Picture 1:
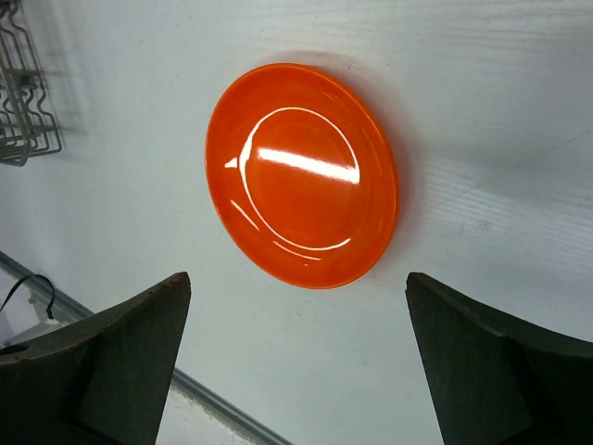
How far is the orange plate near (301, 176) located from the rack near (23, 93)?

0.368 metres.

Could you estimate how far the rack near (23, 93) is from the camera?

0.404 metres.

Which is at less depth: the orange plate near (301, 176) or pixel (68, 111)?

The orange plate near (301, 176).

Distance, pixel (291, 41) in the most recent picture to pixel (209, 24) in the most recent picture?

0.069 metres.

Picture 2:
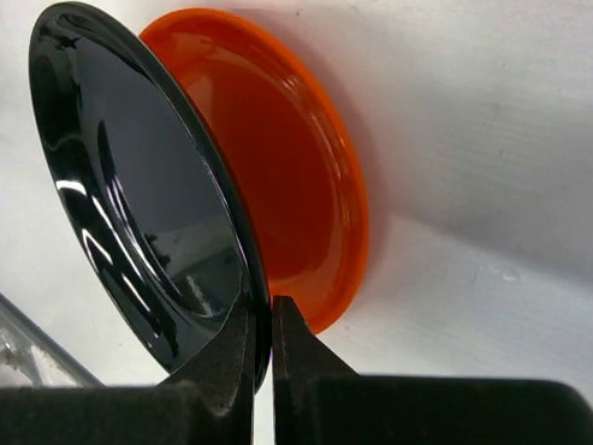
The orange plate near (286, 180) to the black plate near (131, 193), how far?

0.072 metres.

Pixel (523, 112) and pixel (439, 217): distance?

0.043 metres.

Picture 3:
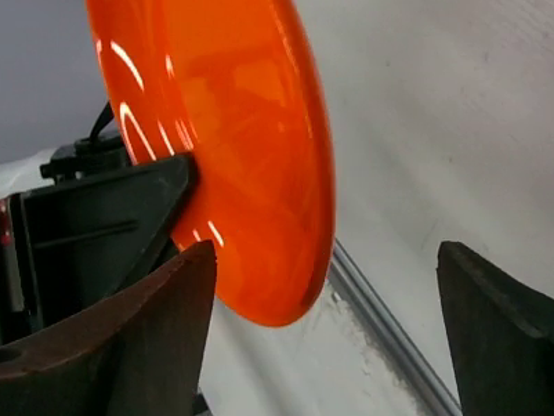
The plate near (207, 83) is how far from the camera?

0.189 metres.

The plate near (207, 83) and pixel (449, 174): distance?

0.183 metres.

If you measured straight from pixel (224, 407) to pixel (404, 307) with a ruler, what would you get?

0.502 metres.

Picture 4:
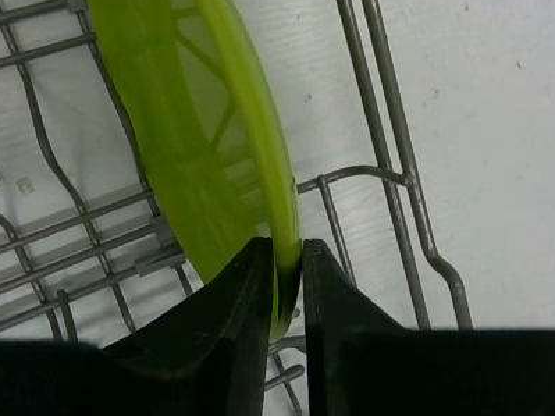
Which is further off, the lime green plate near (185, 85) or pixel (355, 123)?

Pixel (355, 123).

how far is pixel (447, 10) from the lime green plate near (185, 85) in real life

0.170 metres.

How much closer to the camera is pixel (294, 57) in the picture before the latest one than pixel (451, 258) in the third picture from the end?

0.054 metres.

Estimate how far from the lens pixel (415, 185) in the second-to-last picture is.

0.348 metres.

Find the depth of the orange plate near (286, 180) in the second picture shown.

0.191 metres.

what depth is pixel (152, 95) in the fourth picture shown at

0.198 metres.

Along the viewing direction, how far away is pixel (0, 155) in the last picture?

0.223 metres.

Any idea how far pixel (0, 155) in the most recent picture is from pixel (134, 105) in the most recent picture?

0.060 metres.

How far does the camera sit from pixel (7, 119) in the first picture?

0.478 metres.

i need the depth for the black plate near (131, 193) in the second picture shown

0.208 metres.

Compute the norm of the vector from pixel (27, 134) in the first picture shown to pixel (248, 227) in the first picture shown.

0.271 metres.

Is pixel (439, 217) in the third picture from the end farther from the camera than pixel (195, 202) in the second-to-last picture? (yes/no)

No.

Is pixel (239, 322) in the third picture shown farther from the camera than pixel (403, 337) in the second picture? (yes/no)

Yes.

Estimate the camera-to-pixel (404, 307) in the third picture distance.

0.392 metres.

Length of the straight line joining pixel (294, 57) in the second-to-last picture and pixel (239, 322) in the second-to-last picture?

0.586 metres.

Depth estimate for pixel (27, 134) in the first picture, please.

0.368 metres.

